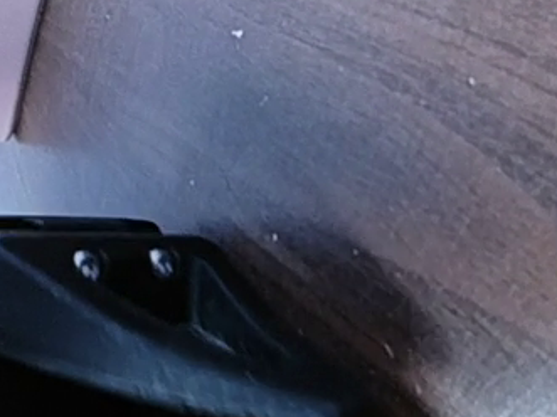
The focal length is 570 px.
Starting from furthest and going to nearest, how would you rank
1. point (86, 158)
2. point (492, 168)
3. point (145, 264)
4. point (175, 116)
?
point (86, 158) > point (175, 116) > point (145, 264) > point (492, 168)

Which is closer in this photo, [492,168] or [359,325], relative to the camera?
[492,168]

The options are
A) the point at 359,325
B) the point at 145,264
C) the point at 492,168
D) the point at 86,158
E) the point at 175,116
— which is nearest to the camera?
the point at 492,168

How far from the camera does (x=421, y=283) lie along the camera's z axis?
9.6cm

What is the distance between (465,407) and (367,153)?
0.167 ft

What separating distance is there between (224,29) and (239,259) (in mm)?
67

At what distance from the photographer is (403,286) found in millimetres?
99

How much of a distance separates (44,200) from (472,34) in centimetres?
30.1

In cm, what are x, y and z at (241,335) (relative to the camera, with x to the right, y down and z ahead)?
(-0.8, 2.6, 11.8)

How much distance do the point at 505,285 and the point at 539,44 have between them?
3.8 cm

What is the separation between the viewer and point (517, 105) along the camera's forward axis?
0.082 meters

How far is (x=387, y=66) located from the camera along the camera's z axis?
0.106m

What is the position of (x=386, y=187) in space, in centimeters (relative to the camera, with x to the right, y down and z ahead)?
(2.0, -0.4, 10.4)

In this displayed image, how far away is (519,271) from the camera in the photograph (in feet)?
0.263

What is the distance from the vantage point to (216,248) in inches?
5.69

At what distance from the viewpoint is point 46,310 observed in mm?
100

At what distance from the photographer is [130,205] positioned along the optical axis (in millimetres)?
209

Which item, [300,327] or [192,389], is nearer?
[192,389]

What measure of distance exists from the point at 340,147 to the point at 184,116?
7.6 centimetres

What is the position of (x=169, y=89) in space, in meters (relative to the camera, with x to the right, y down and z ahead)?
(-0.037, -0.040, 0.188)

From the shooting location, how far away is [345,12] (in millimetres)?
117

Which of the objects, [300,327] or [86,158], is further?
[86,158]
